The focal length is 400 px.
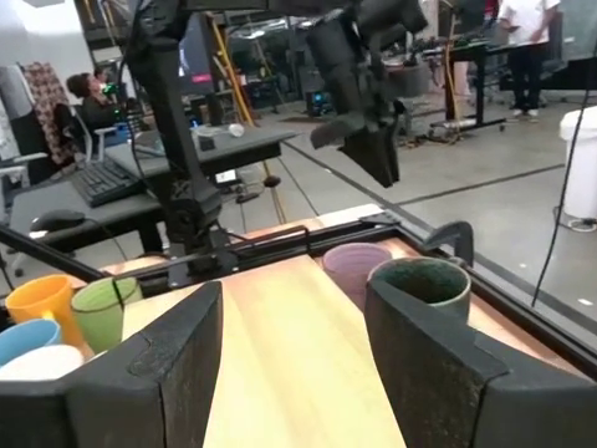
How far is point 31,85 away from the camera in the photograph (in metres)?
4.331

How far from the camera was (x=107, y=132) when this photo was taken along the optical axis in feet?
14.563

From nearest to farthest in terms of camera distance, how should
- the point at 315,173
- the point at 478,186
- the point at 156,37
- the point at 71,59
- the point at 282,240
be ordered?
the point at 156,37
the point at 282,240
the point at 478,186
the point at 315,173
the point at 71,59

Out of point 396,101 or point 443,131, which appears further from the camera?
point 443,131

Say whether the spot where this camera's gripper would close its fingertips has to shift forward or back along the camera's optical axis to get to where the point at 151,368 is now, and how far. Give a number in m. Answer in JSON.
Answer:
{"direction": "back", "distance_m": 0.050}

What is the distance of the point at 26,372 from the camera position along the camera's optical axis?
1.156 ft

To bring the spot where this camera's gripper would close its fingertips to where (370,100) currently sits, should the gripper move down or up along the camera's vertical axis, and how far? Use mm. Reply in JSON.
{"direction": "up", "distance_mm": 163}

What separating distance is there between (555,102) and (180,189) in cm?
581.2

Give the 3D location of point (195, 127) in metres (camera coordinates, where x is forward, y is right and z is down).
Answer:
(1.265, -0.328, -0.306)

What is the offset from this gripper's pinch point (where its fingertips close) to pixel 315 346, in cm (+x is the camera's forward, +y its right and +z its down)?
(19.6, 1.1, 7.2)

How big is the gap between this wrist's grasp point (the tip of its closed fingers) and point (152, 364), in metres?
0.054

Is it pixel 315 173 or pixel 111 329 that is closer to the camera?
pixel 111 329

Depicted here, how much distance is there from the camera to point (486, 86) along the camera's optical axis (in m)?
4.909

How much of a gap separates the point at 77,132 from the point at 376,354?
5269 millimetres

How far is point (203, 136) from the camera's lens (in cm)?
111.8

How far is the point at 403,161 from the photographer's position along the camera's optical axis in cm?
417.7

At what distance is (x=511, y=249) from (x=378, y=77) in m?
2.179

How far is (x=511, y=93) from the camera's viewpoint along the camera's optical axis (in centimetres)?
511.5

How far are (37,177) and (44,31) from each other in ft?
6.402

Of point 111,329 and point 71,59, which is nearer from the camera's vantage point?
point 111,329

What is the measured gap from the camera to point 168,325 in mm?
76

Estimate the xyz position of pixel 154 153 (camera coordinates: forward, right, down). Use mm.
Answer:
(1130, -413, -202)

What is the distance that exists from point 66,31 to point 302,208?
141.19 inches

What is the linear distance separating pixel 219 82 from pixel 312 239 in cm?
62.2

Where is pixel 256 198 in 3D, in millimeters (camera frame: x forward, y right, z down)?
(3627, -382, -228)

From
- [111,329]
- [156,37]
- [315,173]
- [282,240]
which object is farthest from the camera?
[315,173]

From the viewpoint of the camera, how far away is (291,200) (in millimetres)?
3521
